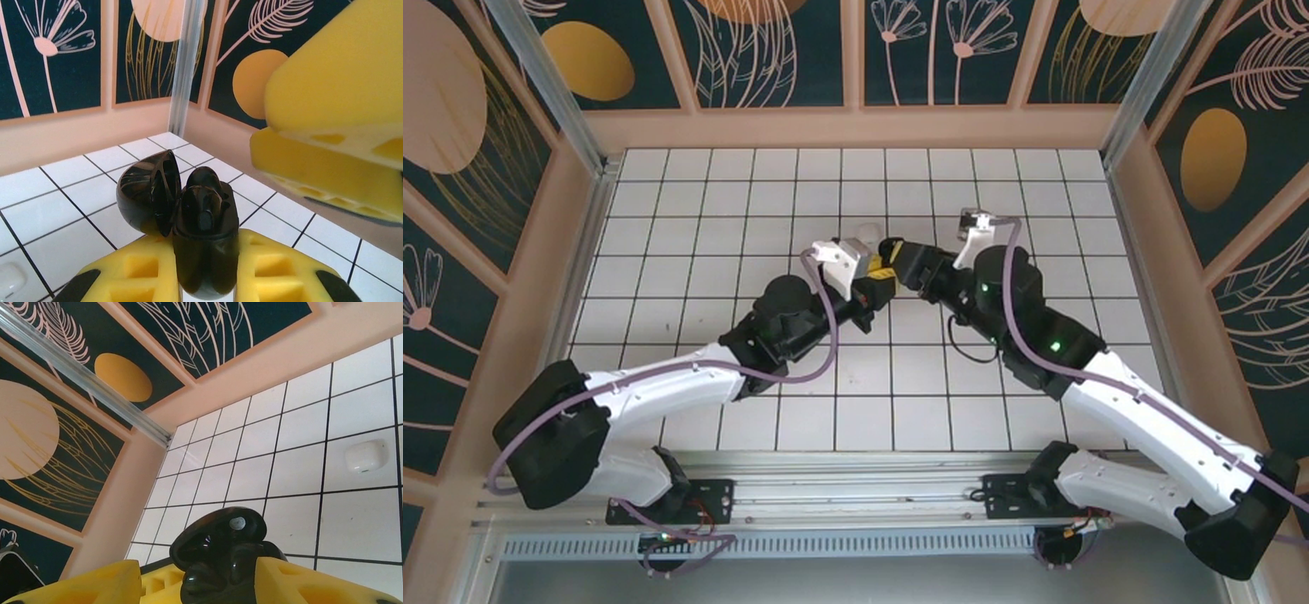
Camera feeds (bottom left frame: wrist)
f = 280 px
Operator: Give the along-axis distance from the fingertip plane to the small white earbud at pixel <365, 456>.
[a] 11cm
[b] 29cm
[c] 18cm
[d] 7cm
Robot: b
Operator: The case at pixel <223, 570>: still ahead of the fingertips after they advance 3cm in the direction they face?
[a] Yes
[b] No
Robot: b
